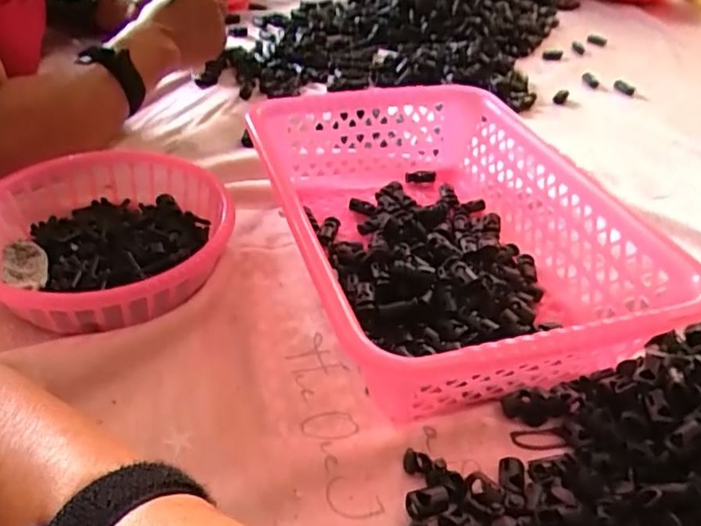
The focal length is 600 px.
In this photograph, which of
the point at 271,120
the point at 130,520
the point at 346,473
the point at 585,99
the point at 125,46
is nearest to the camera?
the point at 130,520

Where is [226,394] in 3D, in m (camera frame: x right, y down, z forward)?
(-0.071, 0.075, 0.340)

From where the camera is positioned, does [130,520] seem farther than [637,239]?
No

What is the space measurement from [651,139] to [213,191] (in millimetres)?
491

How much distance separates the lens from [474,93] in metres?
0.52

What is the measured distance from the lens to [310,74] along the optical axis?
0.71 meters

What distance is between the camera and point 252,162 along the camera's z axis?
516 millimetres

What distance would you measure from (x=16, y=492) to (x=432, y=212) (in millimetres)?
342

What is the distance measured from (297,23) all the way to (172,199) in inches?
16.75

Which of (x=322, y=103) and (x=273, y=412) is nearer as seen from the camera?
(x=273, y=412)

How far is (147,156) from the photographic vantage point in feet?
1.48

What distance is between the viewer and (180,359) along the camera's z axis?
35.9 cm

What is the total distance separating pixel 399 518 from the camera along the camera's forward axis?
11.45 inches

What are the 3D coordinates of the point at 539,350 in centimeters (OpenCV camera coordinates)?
(9.1, 4.2, 28.8)

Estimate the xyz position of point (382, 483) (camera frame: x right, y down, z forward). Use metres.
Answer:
(0.016, 0.113, 0.306)

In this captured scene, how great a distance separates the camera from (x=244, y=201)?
49.2 centimetres

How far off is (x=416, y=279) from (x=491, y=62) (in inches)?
16.26

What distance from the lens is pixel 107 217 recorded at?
441 mm

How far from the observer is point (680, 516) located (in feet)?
0.92

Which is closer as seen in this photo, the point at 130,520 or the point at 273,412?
the point at 130,520

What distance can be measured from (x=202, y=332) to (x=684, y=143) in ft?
1.85

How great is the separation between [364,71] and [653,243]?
0.47 metres

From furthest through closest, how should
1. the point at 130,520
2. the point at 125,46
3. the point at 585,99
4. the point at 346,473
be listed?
the point at 585,99, the point at 125,46, the point at 346,473, the point at 130,520
